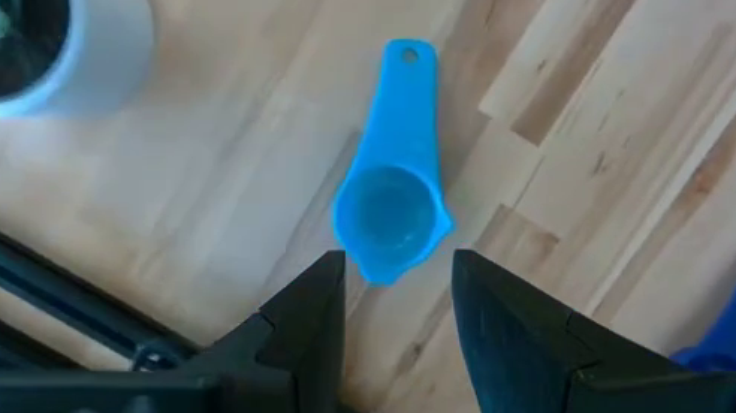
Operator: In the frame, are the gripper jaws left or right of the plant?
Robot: right
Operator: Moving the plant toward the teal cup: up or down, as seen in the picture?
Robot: down
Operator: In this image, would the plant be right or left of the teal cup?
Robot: left
